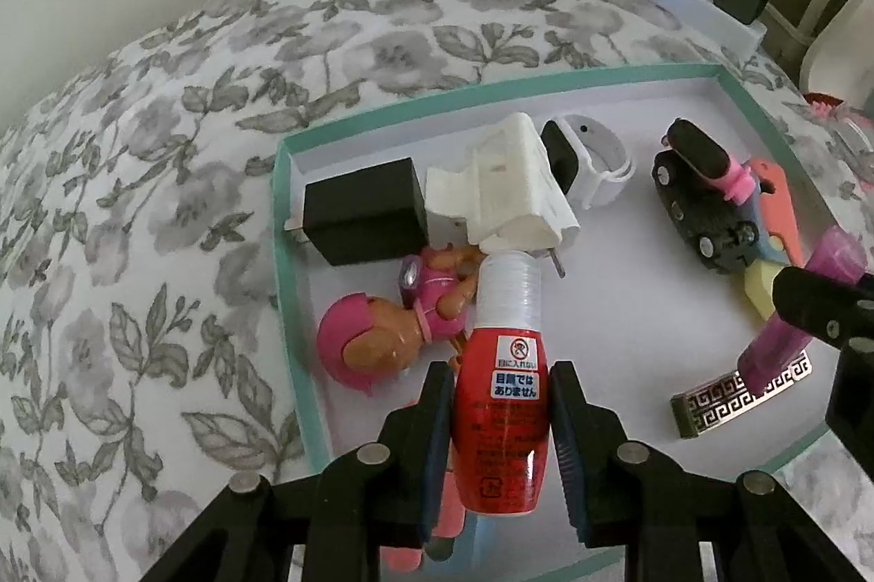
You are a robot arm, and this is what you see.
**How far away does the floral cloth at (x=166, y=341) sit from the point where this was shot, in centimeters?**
18.0 centimeters

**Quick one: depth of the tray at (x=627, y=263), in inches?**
8.1 inches

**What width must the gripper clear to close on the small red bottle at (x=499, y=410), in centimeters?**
2.4 centimeters

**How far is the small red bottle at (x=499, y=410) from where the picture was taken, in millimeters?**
105 millimeters

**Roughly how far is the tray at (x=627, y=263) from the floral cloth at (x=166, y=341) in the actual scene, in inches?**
9.9 inches

